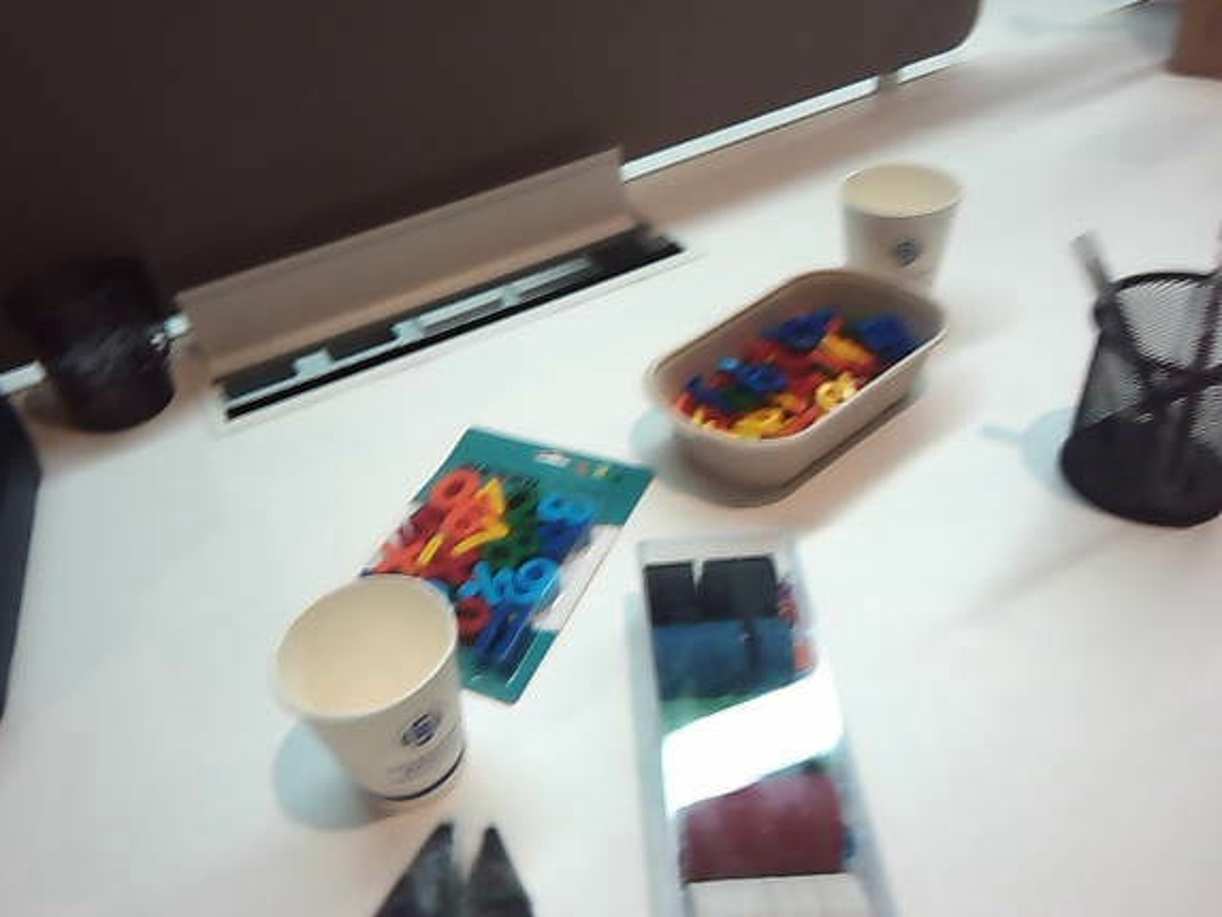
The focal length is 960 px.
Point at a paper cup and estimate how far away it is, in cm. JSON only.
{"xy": [374, 683], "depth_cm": 44.6}
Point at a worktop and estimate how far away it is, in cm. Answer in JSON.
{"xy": [137, 819], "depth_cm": 44.1}
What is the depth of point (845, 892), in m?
0.340
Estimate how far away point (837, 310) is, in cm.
62.8
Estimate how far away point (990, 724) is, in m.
0.422
